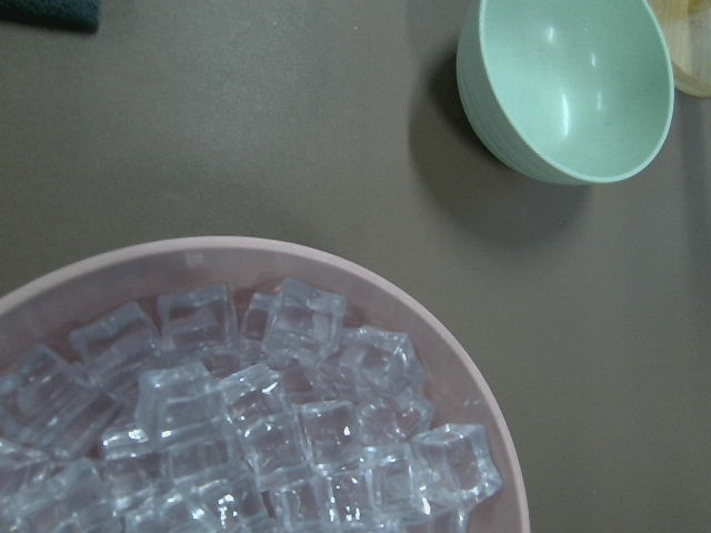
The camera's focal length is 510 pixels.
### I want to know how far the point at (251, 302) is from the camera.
7.6 in.

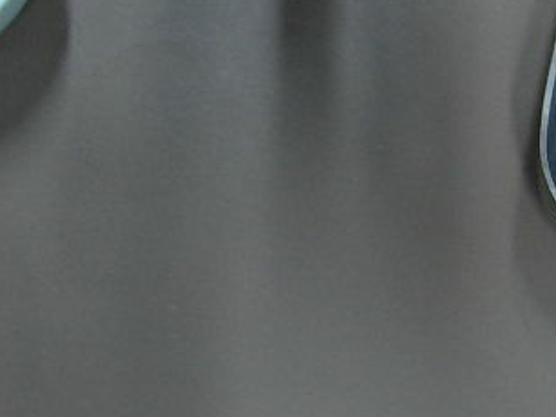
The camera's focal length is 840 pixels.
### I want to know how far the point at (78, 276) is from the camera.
13.8 in.

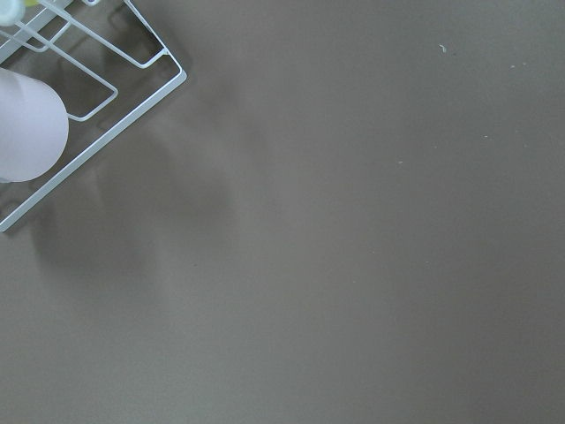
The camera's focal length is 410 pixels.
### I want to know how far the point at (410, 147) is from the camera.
14.0 in.

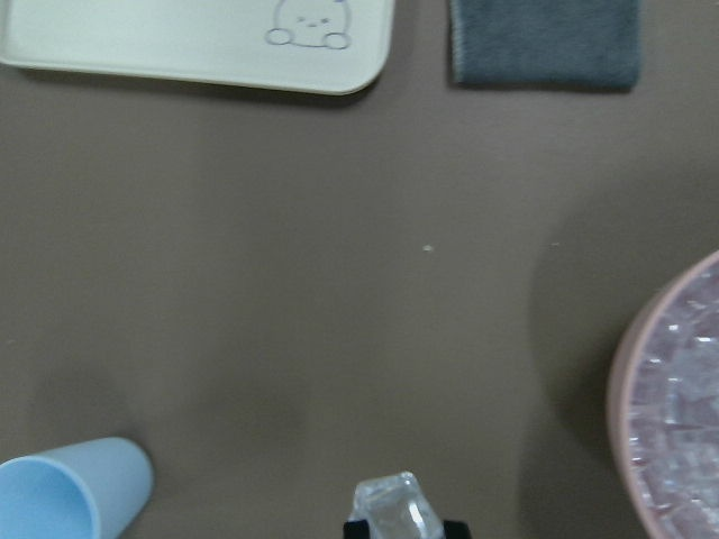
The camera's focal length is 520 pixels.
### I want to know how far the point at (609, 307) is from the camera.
13.4 in.

